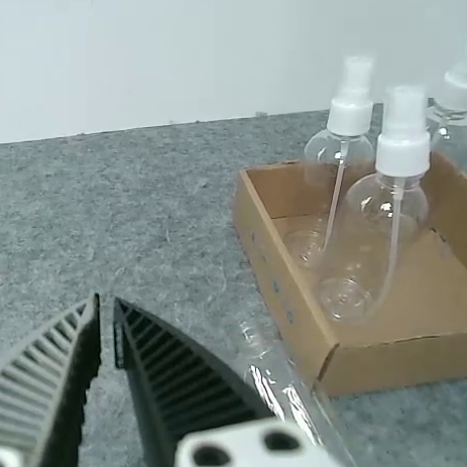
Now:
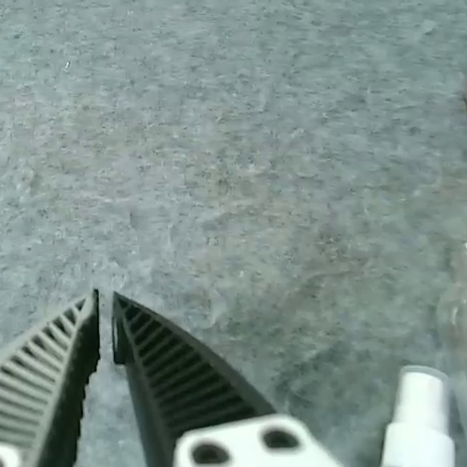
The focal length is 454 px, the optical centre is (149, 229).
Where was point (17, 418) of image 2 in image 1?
on the gripper
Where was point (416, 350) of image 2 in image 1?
hidden
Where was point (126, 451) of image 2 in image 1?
out of view
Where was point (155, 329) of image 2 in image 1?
on the gripper
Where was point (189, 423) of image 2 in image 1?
on the gripper
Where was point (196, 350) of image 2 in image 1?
on the gripper
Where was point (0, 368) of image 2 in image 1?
on the gripper
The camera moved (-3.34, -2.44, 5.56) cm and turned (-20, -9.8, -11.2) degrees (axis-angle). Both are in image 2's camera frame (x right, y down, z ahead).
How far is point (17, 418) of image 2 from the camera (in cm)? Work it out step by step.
Match in image 1: it moves with the camera, so can't triangulate
Depth ≈ 8.3 cm
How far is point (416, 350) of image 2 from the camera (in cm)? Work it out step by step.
Match in image 1: hidden, so can't triangulate
Depth ≈ 17.9 cm
